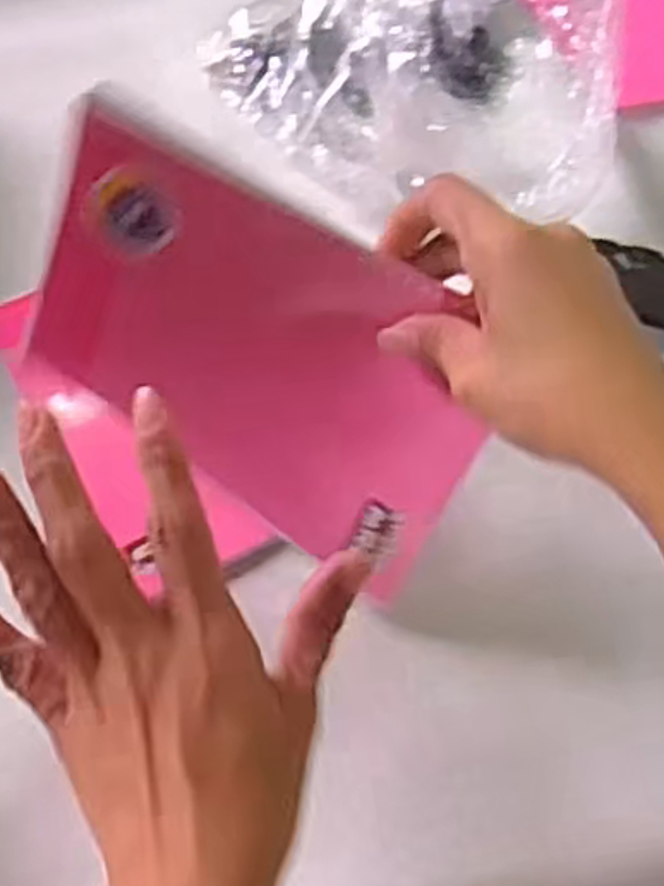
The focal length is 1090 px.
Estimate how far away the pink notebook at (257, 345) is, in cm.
43.9
